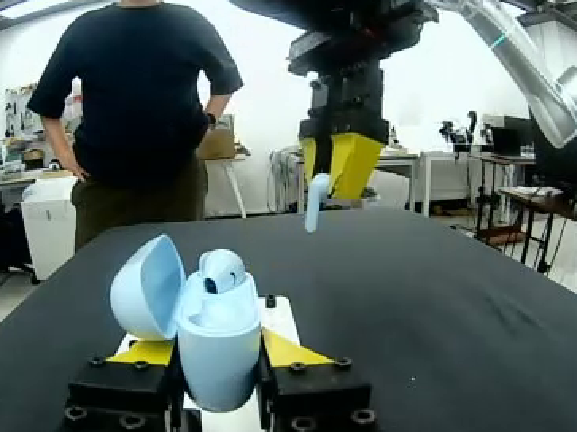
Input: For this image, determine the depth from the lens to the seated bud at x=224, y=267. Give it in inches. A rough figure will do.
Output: 4 inches from the camera.
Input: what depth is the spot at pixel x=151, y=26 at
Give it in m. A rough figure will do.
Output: Roughly 0.72 meters.
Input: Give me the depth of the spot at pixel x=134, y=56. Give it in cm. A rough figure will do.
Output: About 72 centimeters from the camera.
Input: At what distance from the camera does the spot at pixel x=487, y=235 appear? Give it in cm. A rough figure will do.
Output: The spot at pixel x=487, y=235 sits about 253 centimeters away.
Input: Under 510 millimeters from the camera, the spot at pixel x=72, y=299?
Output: yes
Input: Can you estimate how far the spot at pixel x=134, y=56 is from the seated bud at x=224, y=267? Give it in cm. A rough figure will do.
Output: Roughly 83 centimeters.
